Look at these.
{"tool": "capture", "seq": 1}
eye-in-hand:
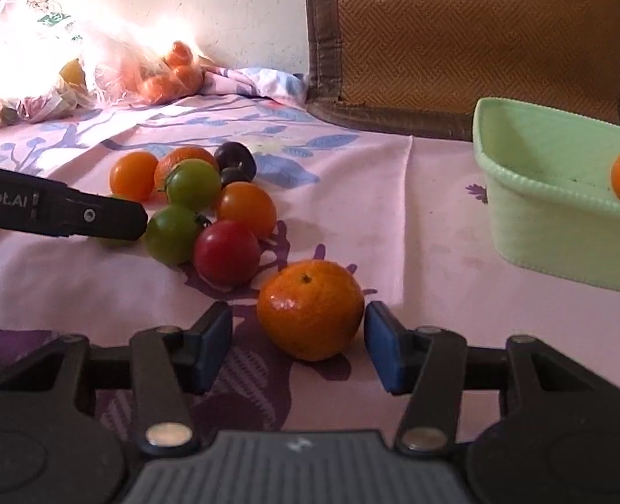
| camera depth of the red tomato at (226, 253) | 181 mm |
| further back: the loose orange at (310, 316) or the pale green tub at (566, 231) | The pale green tub |
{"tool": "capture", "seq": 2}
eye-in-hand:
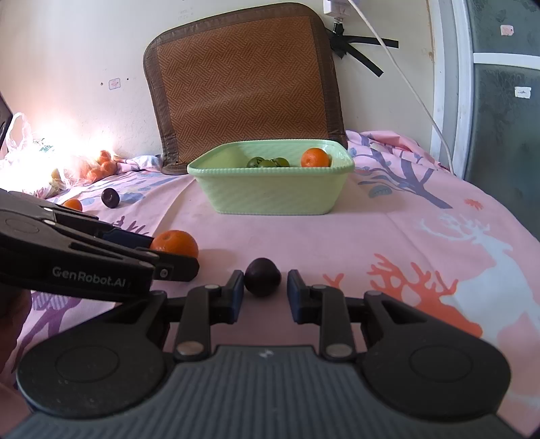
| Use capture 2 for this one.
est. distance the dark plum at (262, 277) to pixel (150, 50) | 527 mm |
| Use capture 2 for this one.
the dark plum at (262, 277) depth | 140 mm |
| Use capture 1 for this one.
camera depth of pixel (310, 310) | 142 mm |
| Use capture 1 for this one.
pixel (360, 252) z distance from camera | 215 mm |
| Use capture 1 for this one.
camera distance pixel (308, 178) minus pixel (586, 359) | 117 mm |
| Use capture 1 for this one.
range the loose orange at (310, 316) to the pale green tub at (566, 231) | 128 mm |
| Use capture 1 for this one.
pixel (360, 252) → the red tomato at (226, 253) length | 69 mm |
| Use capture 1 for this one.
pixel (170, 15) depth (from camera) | 455 mm |
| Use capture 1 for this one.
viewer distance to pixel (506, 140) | 298 mm |
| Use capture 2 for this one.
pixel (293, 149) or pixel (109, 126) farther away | Pixel (109, 126) |
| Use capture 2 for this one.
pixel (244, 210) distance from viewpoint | 257 mm |
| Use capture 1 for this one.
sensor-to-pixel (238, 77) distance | 455 mm |
